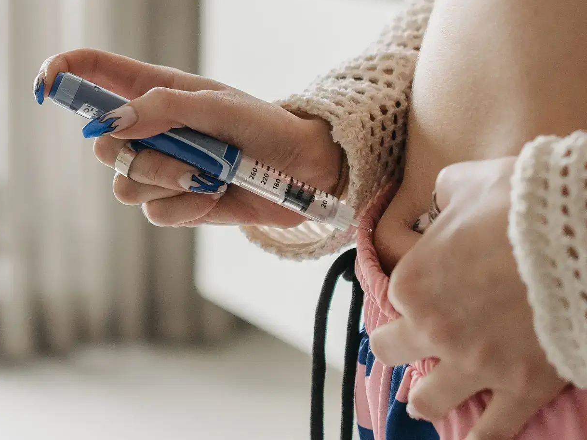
How wide does the hand have to open to take the insulin pen near [210, 156]? 1.6 centimeters
Need to know how long the insulin pen near [210, 156] is before moving on. 15.0 centimeters
Estimate depth: the insulin pen near [210, 156]. 57.5 centimeters
